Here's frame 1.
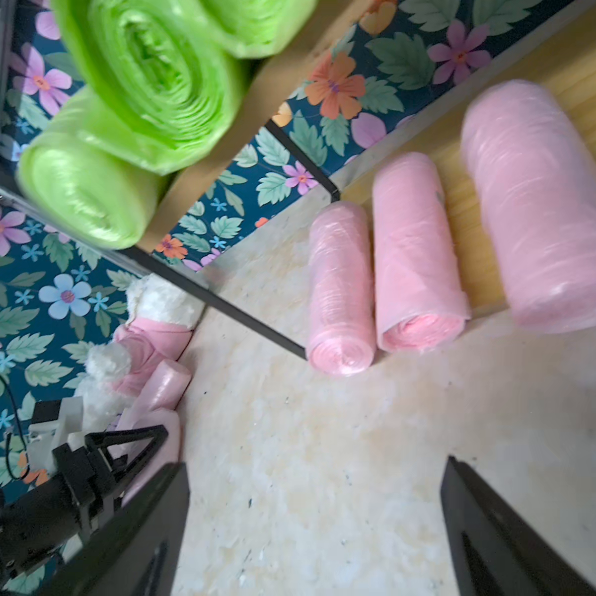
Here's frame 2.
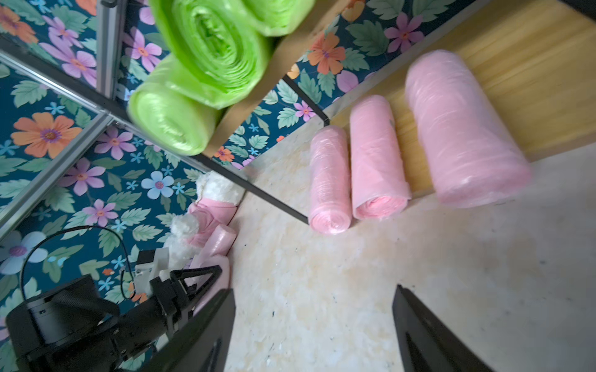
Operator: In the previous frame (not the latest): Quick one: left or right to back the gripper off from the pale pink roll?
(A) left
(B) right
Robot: A
